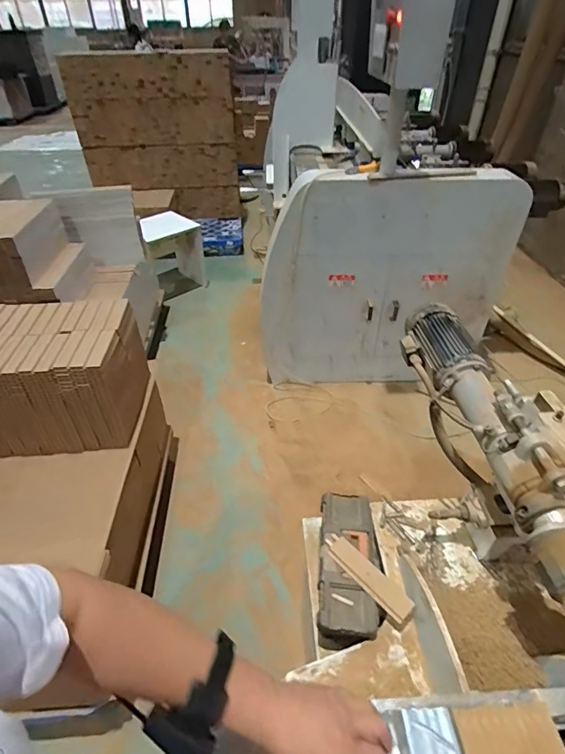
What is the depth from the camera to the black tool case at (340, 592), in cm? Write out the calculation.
Edges: (349, 495), (349, 646)
Physical size parallel to the image plane ≈ 30.5 cm
Size in the image = 646 - 495 = 151 px
Focal length ≈ 420 px
Depth = focal length × physical size / size in the image = 420 × 30.5 / 151 = 84.8 cm
